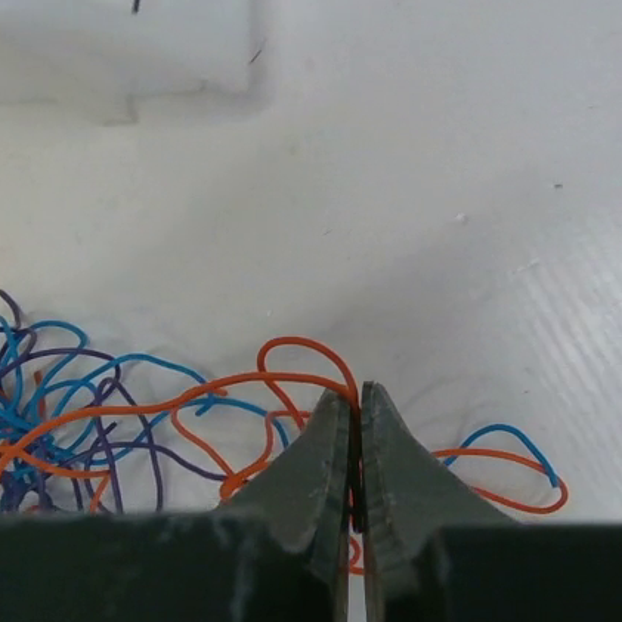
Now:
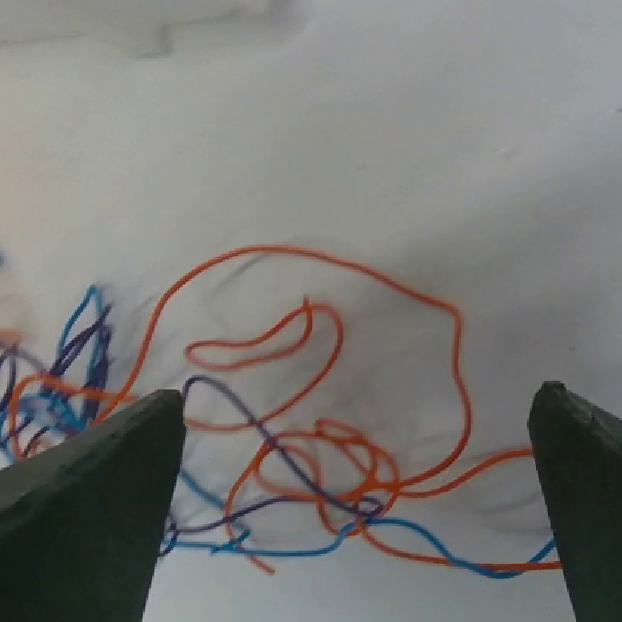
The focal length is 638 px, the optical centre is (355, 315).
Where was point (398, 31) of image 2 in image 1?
[359, 113]
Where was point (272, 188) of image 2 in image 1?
[239, 250]
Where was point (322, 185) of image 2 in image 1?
[289, 248]
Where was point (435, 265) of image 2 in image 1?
[398, 320]
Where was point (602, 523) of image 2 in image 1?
on the gripper
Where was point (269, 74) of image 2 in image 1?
[236, 146]
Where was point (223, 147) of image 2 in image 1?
[190, 211]
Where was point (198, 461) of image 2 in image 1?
hidden
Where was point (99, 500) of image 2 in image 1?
on the gripper
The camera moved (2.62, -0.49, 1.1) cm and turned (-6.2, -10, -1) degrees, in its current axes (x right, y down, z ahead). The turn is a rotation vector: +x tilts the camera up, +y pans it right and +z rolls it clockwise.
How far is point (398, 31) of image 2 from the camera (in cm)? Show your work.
In image 1: (359, 113)
Lens distortion: small
Without the rotation = (359, 113) rotated by (6.2, 10, 1) degrees = (479, 31)
Shift in x = 479 - 398 = 81 px
Pixels from centre = 479 - 355 = 124 px
Depth = (focal length * move right - pixels from centre * move ahead) / shift = (638 * 2.62 - 124 * 1.1) / 81 = (1671.56 - 136.4) / 81 = 1535.16 / 81 = 19.0 cm
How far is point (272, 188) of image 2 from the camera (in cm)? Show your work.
In image 1: (239, 250)
Lens distortion: small
Without the rotation = (239, 250) rotated by (6.2, 10, 1) degrees = (352, 180)
Shift in x = 352 - 272 = 80 px
Pixels from centre = 352 - 355 = -3 px
Depth = (focal length * move right - pixels from centre * move ahead) / shift = (638 * 2.62 - (-3) * 1.1) / 80 = (1671.56 - (-3.3)) / 80 = 1674.86 / 80 = 20.9 cm
